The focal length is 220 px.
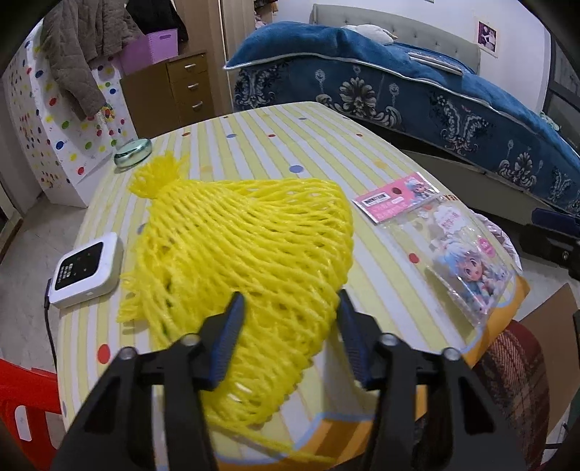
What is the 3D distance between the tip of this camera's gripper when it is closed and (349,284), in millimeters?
41

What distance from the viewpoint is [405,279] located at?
13.9 centimetres

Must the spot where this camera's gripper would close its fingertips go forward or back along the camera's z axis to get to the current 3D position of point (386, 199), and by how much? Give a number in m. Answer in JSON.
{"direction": "forward", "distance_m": 0.058}

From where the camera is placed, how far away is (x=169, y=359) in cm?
6.2

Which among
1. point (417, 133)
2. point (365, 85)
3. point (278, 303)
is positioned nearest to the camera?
point (278, 303)

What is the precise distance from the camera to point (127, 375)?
52mm

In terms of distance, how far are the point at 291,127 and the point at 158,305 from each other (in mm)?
295

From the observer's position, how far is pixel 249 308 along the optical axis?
4.11 inches

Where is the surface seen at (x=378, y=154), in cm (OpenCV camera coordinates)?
(11.1, -11.3, 24.7)

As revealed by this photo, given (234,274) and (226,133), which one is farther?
(226,133)

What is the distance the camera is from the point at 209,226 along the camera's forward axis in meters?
0.122

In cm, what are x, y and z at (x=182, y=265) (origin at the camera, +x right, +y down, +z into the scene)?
(-5.6, 1.1, 10.7)

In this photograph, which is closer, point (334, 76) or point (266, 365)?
point (266, 365)

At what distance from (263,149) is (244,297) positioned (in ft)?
0.678

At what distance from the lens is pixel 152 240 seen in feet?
0.374

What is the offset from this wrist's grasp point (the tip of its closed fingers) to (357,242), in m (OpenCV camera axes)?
(0.050, -0.036, 0.030)

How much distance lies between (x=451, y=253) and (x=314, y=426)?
0.474 ft

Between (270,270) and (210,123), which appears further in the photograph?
(210,123)

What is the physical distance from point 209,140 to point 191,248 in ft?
0.783

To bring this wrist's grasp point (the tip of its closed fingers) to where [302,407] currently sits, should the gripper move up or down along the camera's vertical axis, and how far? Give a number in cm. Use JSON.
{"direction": "down", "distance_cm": 4.9}

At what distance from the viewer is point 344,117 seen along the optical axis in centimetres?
34.1

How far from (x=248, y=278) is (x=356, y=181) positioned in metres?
0.155

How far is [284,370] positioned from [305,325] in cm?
2.4

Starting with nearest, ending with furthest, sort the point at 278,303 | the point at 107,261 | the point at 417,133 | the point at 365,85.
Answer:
the point at 278,303, the point at 107,261, the point at 365,85, the point at 417,133

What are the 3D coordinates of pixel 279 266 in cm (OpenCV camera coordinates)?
(-0.5, 1.1, 11.2)

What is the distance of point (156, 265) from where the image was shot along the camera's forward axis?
0.106 meters

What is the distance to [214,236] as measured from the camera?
0.389ft
